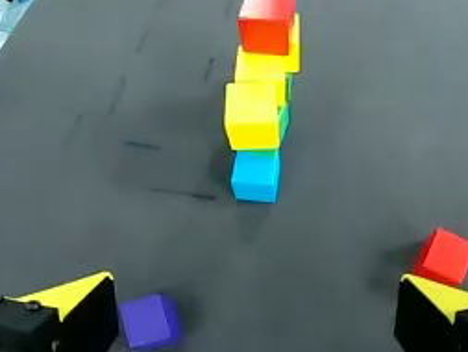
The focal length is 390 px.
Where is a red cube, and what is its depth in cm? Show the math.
Position in the image: (267, 10)
Edges: (238, 20), (290, 24)
Size in pixels = √((290 − 238)² + (24 − 20)²) = 52 px
Real size ≈ 3.1 cm
Distance from the camera = focal length × real size ÷ size in pixels = 390 × 3.1 ÷ 52 = 23.2 cm
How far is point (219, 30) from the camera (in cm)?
38.8
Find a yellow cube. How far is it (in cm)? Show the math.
Position in the image: (250, 102)
Edges: (252, 82), (252, 149)
Size in pixels = 149 − 82 = 67 px
Real size ≈ 4.0 cm
Distance from the camera = focal length × real size ÷ size in pixels = 390 × 4.0 ÷ 67 = 23.3 cm
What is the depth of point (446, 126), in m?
0.306
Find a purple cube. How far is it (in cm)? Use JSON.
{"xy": [148, 315], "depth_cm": 22.4}
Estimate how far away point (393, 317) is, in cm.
23.5
